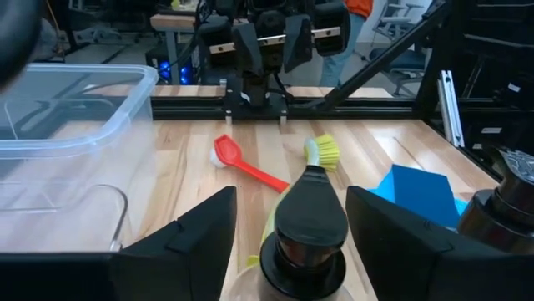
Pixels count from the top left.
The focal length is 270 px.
Question: The distance from the gripper fingertips to the black pump cap at (310, 217) is what in centimetres? Answer in JSON.
Answer: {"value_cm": 3}

